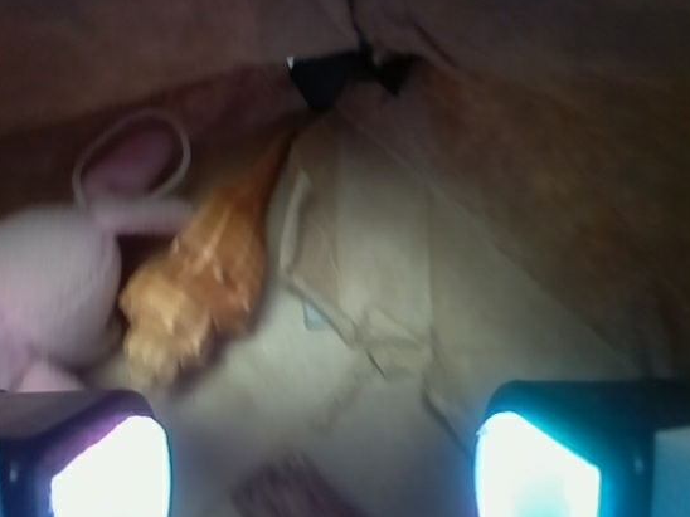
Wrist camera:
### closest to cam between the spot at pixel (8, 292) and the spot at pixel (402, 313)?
It looks like the spot at pixel (8, 292) is nearer.

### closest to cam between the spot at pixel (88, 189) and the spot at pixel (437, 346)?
It looks like the spot at pixel (88, 189) is nearer.

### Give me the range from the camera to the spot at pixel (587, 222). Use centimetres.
Approximately 12.3 cm.

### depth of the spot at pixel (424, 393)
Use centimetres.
Somewhere near 11.9 cm.

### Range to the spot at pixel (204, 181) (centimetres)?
12.0 cm from the camera.

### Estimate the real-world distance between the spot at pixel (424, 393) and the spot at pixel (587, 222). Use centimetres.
Straight line: 6.9 cm.

